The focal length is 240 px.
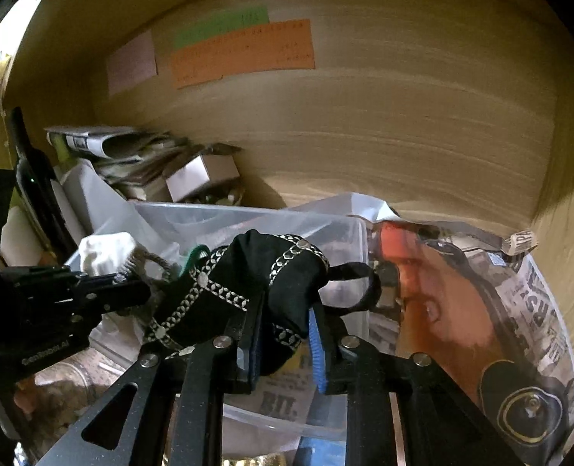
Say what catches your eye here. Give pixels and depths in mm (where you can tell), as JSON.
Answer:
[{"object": "dark bottle", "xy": [38, 178]}, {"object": "crumpled printed paper bag", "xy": [479, 312], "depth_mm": 171}, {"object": "clear plastic bin", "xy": [349, 239]}]

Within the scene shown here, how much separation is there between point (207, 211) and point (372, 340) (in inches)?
7.45

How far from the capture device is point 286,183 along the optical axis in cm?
31.6

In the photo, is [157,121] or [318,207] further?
[157,121]

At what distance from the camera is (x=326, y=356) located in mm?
70

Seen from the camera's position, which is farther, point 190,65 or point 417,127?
point 190,65

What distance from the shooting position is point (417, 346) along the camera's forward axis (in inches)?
6.36

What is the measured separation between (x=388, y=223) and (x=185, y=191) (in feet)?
0.864

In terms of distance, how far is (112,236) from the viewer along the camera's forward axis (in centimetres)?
16.3

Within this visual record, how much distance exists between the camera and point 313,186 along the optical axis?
305mm

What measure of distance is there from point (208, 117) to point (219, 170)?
8.6cm

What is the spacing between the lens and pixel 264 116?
0.268m

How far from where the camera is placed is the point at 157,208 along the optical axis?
22.8cm

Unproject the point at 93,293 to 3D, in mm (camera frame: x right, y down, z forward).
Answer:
(-120, 37, 107)

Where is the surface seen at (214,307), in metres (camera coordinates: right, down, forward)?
(-0.041, 0.042, 0.125)

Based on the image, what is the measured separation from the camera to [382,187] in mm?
272

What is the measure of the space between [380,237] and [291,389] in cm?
21.2

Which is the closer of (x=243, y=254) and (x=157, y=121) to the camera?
(x=243, y=254)
